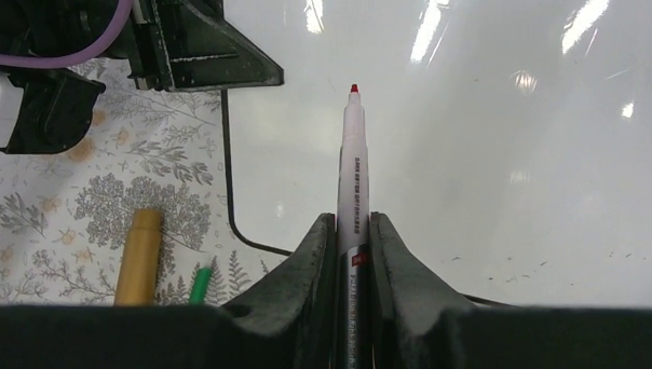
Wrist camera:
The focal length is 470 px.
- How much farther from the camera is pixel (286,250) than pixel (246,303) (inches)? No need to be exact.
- Approx. 14 inches.
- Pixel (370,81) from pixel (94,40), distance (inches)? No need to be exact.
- Approx. 8 inches.
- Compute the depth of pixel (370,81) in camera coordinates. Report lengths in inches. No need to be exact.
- Approx. 13 inches.
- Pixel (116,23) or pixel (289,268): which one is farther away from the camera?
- Pixel (116,23).
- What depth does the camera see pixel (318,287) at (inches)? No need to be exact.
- Approx. 4 inches.
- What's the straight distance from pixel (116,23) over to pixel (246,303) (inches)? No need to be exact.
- Approx. 11 inches.
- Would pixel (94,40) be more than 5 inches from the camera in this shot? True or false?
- True.
